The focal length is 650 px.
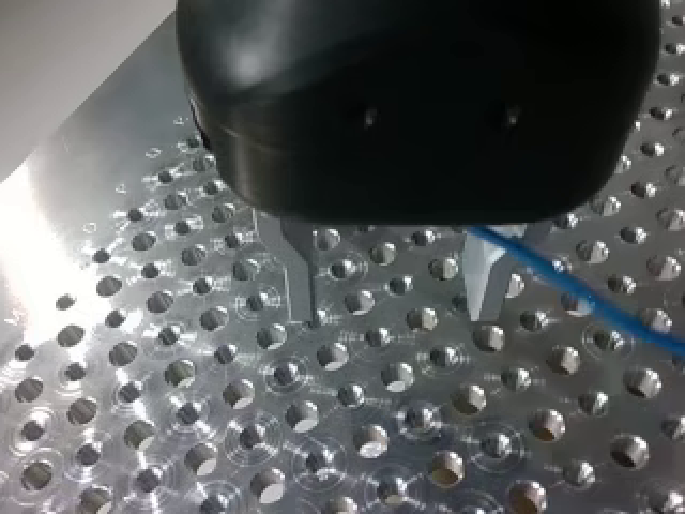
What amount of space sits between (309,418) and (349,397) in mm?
13

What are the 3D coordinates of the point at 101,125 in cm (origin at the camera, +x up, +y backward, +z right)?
(5.4, -26.9, -9.9)

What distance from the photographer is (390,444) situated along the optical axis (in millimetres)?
168

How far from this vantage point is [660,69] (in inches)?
9.76

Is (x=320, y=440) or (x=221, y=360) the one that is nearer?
(x=320, y=440)

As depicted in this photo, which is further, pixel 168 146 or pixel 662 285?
pixel 168 146

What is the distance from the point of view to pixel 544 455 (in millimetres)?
161

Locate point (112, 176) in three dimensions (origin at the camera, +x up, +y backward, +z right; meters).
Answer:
(0.030, -0.249, -0.087)

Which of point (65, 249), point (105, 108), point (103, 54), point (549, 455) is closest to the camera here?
point (549, 455)

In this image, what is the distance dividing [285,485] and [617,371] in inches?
3.64

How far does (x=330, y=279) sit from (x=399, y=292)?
0.022 meters

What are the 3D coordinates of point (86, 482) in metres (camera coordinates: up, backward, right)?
(-0.060, -0.172, -0.068)

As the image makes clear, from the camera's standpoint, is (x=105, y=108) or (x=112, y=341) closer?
(x=112, y=341)

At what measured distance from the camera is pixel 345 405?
0.177m

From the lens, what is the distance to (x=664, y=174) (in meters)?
0.215

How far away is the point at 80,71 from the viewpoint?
30.4 cm

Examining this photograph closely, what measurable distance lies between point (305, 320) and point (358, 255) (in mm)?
30

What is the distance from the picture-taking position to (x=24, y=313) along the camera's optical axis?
0.692ft

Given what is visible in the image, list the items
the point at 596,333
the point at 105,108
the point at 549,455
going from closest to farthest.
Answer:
1. the point at 549,455
2. the point at 596,333
3. the point at 105,108

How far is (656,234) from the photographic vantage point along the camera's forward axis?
20.0 centimetres

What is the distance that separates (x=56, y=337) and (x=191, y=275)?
45 mm

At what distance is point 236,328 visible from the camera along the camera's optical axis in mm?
197
